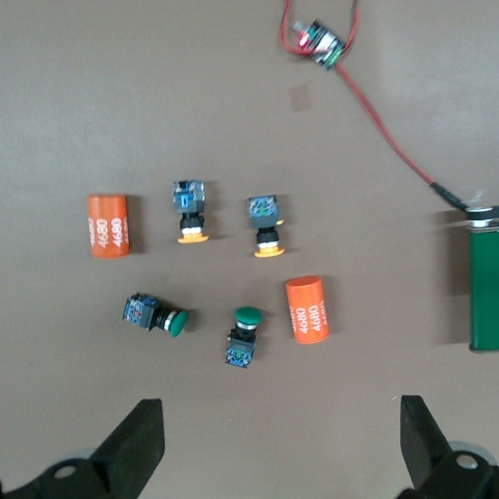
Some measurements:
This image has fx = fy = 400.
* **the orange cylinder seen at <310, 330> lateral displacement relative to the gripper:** 1 centimetre to the right
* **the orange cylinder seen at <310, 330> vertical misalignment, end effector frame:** 7 centimetres down
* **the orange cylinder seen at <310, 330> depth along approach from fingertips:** 36 centimetres
